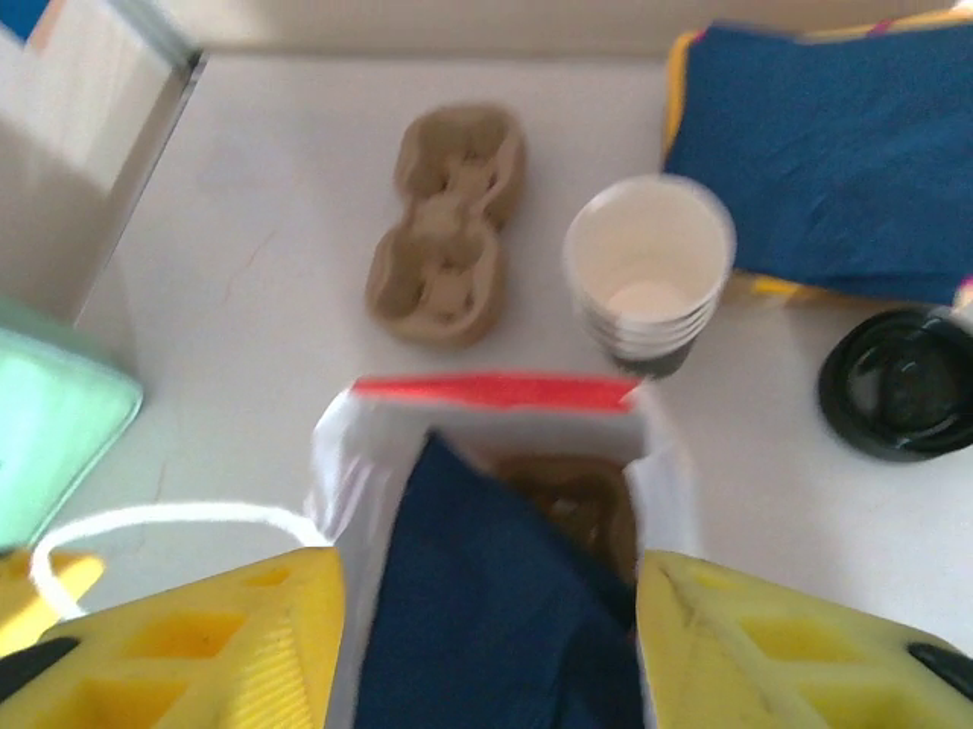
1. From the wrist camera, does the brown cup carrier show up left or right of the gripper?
right
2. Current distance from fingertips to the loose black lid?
roughly 378 mm
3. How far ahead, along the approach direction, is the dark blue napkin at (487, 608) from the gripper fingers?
roughly 139 mm
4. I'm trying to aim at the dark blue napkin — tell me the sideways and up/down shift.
left by 1 mm / down by 166 mm
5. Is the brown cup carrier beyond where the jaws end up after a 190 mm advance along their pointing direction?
yes
